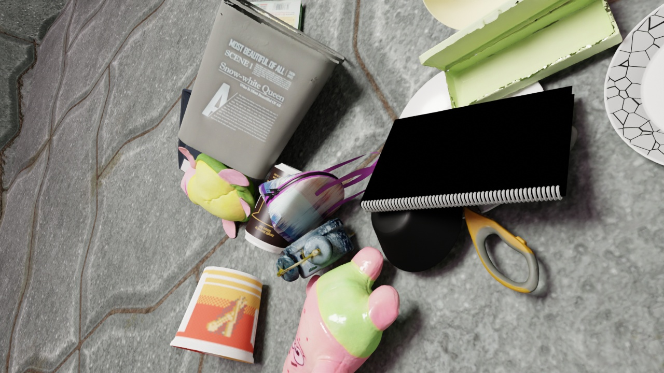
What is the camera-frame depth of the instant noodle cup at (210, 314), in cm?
73.0
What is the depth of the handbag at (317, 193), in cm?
64.5
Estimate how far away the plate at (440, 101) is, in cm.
58.3
